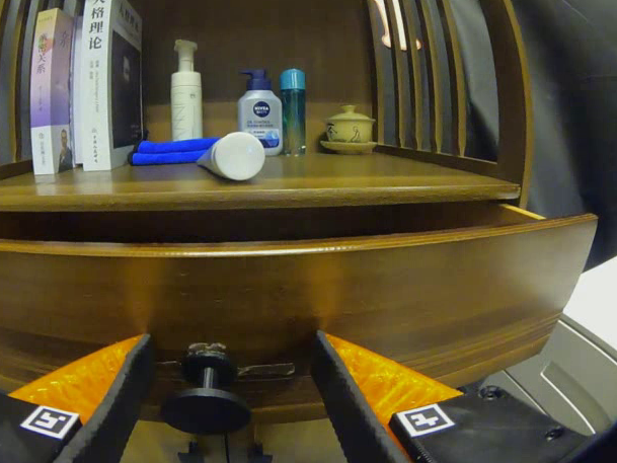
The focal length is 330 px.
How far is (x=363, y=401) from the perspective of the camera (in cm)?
9.4

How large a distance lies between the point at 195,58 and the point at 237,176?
378 millimetres

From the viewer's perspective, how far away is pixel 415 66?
0.391 m

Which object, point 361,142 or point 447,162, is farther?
point 361,142

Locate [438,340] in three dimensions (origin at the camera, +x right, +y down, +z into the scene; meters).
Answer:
(0.080, 0.074, 0.178)

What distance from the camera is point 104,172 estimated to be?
284 millimetres

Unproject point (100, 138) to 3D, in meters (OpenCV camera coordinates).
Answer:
(-0.215, -0.112, 0.286)

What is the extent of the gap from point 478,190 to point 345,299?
0.171m

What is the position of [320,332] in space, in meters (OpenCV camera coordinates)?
(0.007, 0.054, 0.149)

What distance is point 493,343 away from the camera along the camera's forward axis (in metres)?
0.198

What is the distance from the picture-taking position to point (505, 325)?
7.64 inches

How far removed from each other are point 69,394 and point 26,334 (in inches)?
3.37

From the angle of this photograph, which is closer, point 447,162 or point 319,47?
point 447,162

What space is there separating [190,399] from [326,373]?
55mm

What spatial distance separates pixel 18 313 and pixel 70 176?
0.199 meters

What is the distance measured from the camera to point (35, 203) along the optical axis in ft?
0.566

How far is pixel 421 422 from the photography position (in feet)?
0.237

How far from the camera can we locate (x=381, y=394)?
3.89 inches

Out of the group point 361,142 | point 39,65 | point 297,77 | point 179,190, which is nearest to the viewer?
point 179,190

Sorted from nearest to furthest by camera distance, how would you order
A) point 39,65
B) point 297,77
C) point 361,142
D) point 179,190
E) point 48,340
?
point 48,340
point 179,190
point 39,65
point 297,77
point 361,142

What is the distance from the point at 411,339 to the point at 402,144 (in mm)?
377

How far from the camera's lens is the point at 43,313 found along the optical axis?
0.120m

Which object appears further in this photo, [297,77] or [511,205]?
[297,77]
